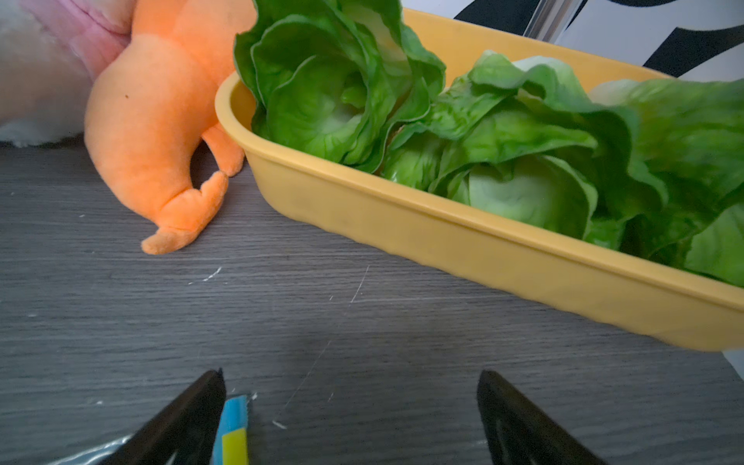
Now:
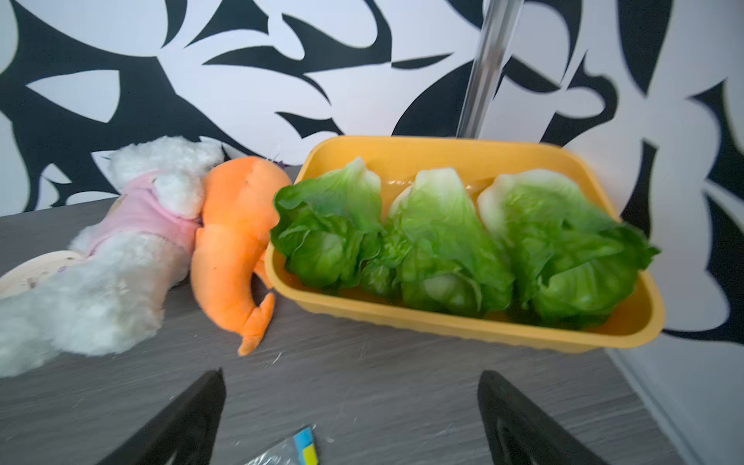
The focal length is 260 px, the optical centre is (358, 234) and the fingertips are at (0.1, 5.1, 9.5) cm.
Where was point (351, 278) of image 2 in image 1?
[364, 162]
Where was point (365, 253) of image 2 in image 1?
[401, 114]
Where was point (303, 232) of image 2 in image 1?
[297, 44]
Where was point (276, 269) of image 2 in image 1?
[234, 113]
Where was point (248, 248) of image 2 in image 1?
[198, 88]
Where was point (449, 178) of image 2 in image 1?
[539, 59]
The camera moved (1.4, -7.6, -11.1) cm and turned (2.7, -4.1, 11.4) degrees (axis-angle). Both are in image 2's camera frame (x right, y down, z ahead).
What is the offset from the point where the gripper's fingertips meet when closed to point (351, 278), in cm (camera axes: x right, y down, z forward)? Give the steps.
Same point in image 1: (364, 162)
Lens distortion: small
Corrected for the turn = (364, 162) rotated by (-2.7, 4.1, -11.4) degrees = (369, 173)
Shift in y = 173 − 278 = -105 px
Pixels from centre = 173 − 234 = -61 px
Depth = (focal length × move down − pixels from centre × move ahead) / shift = (260 × (-7.6) − (-61) × (-11.1)) / (-105) = (-1976 − 677.1) / (-105) = -2653.1 / (-105) = 25.3 cm
Right of the camera ≈ -0.7 cm
Down from the camera ≈ 4.0 cm
From the fingertips = (right, down, depth) − fingertips = (-0.7, 4.0, 25.3) − (0.1, 5.1, 9.5) = (-0.8, -1.1, 15.8) cm
If I closed now, would that point be between the fingertips? no
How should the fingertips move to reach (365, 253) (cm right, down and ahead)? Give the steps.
Same point in image 1: (401, 114)
Lens distortion: small
Corrected for the turn = (401, 114) rotated by (-2.7, 4.1, -11.4) degrees = (396, 119)
Shift in y = 119 − 253 = -134 px
Pixels from centre = 119 − 234 = -115 px
Depth = (focal length × move down − pixels from centre × move ahead) / shift = (260 × (-7.6) − (-115) × (-11.1)) / (-134) = (-1976 − 1276.5) / (-134) = -3252.5 / (-134) = 24.3 cm
Right of the camera ≈ 0.7 cm
Down from the camera ≈ 1.6 cm
From the fingertips = (right, down, depth) − fingertips = (0.7, 1.6, 24.3) − (0.1, 5.1, 9.5) = (0.6, -3.5, 14.8) cm
If I closed now, would that point be between the fingertips? no
